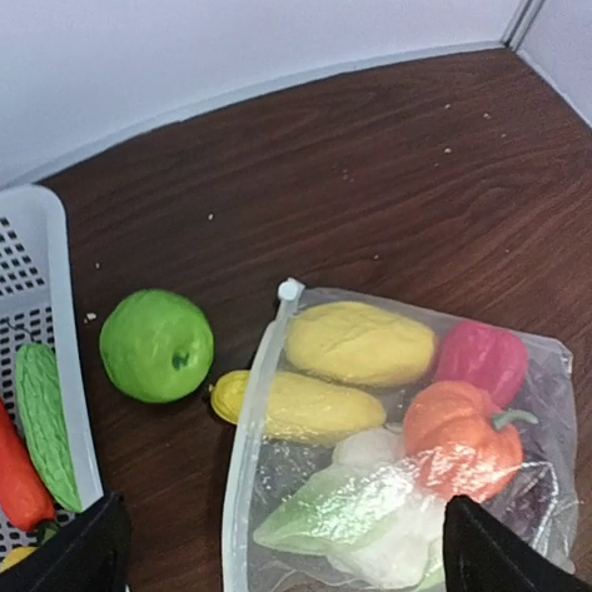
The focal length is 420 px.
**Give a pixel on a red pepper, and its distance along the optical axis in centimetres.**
482,357, 27.5 centimeters

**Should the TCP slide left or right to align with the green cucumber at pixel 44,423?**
Left.

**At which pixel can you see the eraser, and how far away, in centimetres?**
I can't spot any eraser.

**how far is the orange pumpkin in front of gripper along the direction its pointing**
9.8 centimeters.

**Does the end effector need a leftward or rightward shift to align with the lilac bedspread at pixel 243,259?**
I can't answer that: there isn't a lilac bedspread in the photo.

